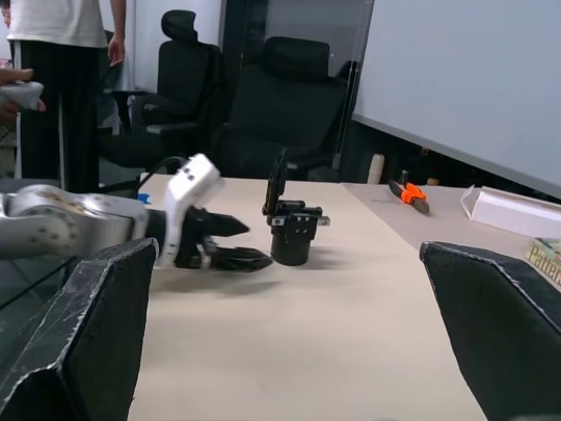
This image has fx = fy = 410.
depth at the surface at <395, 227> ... 0.651m
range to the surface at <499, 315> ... 0.077m
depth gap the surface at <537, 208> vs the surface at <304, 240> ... 0.211m
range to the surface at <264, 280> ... 0.447m
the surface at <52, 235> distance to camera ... 0.334m
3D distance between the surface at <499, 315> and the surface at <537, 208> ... 0.725m
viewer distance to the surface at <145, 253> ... 0.099m
